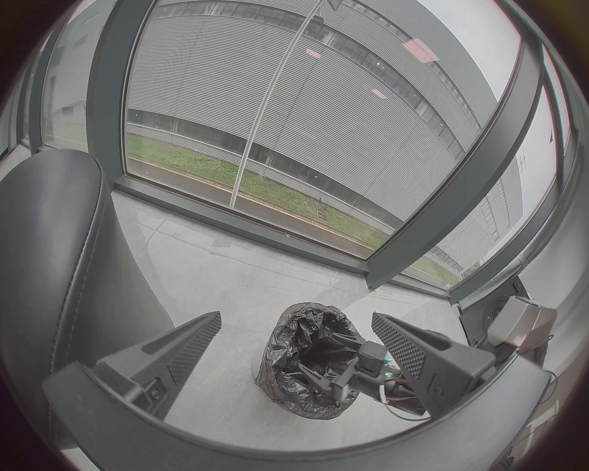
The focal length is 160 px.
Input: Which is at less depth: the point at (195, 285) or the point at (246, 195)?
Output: The point at (195, 285)
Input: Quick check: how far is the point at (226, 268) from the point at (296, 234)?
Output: 0.360m
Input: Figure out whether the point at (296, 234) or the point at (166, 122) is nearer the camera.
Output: The point at (166, 122)
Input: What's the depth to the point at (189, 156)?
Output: 0.507m
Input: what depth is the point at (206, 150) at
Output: 0.499m
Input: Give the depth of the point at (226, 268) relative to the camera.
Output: 0.545m
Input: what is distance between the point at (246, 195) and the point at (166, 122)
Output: 0.437m
